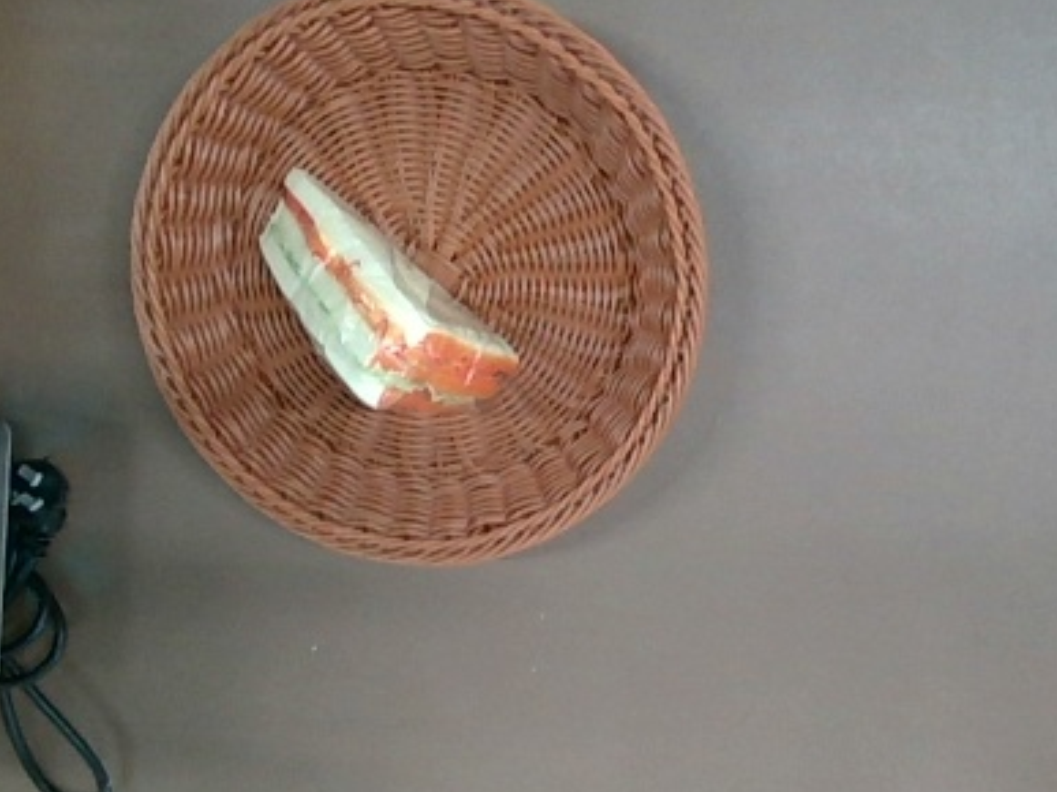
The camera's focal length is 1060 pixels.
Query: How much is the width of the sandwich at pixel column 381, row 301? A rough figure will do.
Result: My estimate is 6 centimetres.
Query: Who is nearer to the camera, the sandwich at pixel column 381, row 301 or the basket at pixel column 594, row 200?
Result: That's the sandwich.
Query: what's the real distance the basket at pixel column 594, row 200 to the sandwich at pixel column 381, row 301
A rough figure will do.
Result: Somewhere around 14 centimetres.
